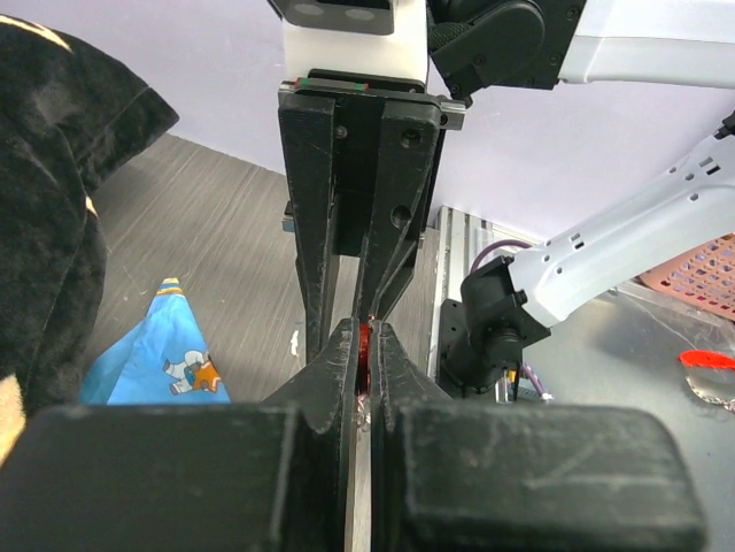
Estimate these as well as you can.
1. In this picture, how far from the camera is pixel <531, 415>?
3.4 centimeters.
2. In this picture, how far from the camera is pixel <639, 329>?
68.1 centimeters.
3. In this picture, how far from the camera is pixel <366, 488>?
40.8 centimeters.
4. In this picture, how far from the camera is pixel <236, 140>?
70.1 centimeters.
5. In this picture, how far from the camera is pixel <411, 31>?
16.9 centimeters.
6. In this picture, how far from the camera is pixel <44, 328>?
29.2 centimeters.
